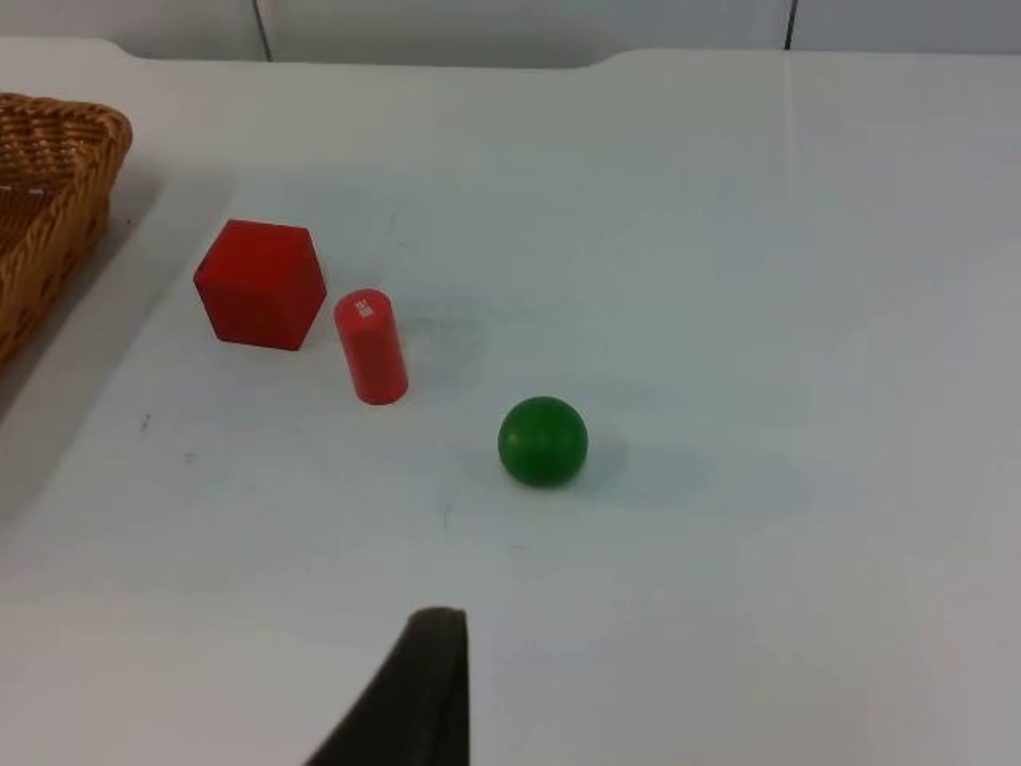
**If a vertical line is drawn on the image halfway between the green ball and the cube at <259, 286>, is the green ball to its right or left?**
right

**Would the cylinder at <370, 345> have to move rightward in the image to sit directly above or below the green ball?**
yes

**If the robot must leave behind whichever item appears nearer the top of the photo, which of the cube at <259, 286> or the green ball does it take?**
the green ball

